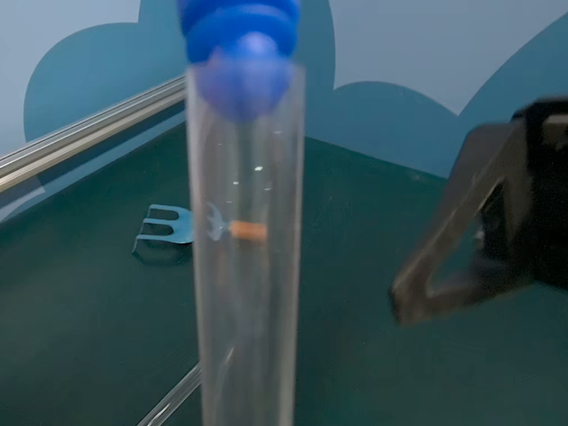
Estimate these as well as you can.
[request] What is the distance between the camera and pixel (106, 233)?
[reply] Its depth is about 46.9 cm.
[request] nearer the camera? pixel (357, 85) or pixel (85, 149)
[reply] Pixel (85, 149), by the look of it.
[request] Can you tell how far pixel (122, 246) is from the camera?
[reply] The camera is 45.3 cm from pixel (122, 246).
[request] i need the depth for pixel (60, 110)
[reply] Estimated at 50.5 cm.
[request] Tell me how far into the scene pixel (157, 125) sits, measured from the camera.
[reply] Close to 65.3 cm.
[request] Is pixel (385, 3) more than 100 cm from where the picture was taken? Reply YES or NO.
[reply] NO
